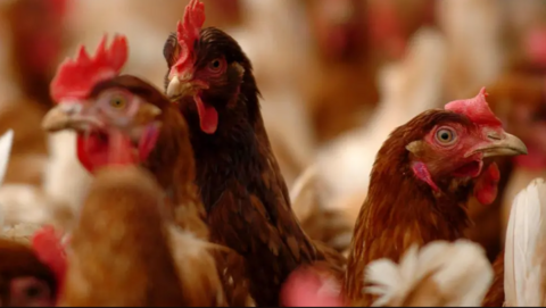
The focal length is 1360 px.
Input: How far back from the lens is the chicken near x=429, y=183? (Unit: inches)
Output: about 35.9 in
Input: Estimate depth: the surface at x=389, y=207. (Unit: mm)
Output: about 911 mm
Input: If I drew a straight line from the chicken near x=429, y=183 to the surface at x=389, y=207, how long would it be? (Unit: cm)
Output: about 3.1 cm
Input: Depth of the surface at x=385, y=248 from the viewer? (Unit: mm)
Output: about 899 mm
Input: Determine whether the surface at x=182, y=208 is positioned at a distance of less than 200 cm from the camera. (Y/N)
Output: Y
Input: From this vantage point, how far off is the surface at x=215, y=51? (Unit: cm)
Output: about 92.1 cm
